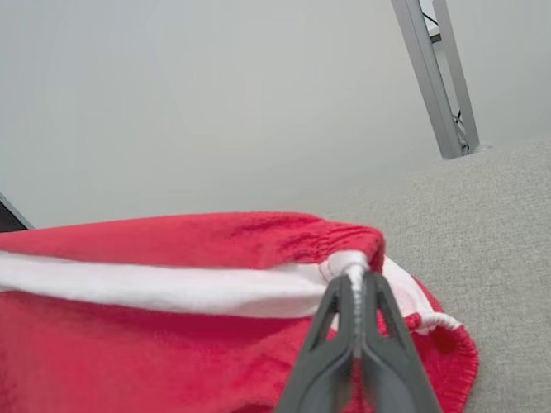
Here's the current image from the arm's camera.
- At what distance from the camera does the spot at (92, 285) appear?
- approx. 188 millimetres
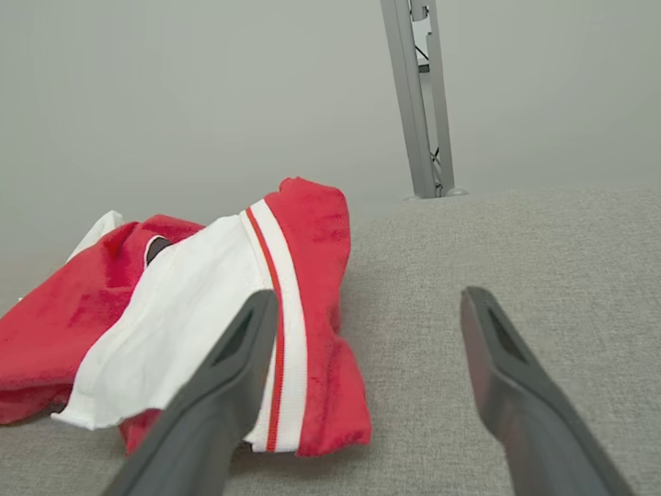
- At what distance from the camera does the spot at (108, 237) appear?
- approx. 309 millimetres
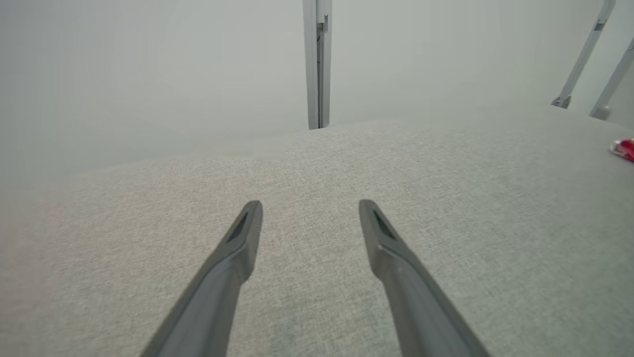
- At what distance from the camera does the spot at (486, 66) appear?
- approx. 723 millimetres
